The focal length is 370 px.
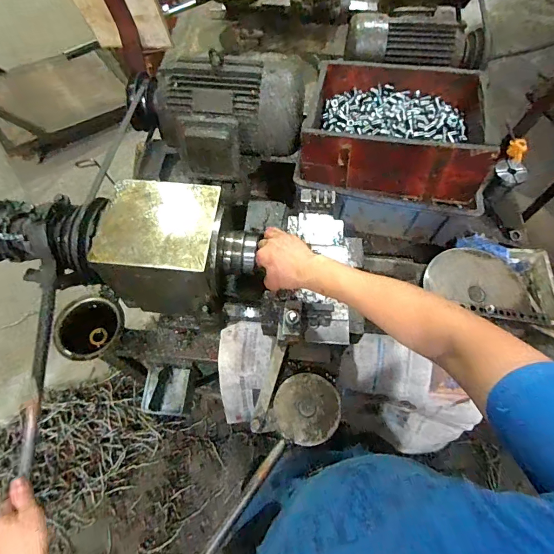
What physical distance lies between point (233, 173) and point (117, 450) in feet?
3.53

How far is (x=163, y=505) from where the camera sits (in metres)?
1.30

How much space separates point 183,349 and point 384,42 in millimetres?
881

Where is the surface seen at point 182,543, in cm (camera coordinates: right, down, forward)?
(-30.6, 85.6, 125.8)

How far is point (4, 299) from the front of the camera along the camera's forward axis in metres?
1.83

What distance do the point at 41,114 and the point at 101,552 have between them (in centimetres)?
212.0

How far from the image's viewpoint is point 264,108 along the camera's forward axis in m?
0.72

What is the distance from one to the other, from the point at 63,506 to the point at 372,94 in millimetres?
1542

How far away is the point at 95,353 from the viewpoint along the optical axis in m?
0.73

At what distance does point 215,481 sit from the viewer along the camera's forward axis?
4.368 feet

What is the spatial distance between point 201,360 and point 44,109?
2031mm

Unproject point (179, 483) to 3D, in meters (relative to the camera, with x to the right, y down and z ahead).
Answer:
(-0.336, 0.705, 1.324)

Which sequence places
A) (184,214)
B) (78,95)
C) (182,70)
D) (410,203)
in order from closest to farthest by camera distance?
(184,214) → (182,70) → (410,203) → (78,95)

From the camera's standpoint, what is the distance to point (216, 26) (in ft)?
4.12

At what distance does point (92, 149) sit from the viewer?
1.90 meters

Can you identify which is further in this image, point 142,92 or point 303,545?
point 142,92

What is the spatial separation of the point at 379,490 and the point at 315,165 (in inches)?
23.26

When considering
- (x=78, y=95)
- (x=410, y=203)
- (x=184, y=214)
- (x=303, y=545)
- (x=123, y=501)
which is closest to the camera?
(x=303, y=545)

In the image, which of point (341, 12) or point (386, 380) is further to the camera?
point (341, 12)

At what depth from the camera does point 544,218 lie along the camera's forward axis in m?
1.70

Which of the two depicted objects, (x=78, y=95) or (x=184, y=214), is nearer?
(x=184, y=214)

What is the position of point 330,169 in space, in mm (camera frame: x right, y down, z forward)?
(110, -225, 763)

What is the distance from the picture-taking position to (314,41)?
1484 millimetres
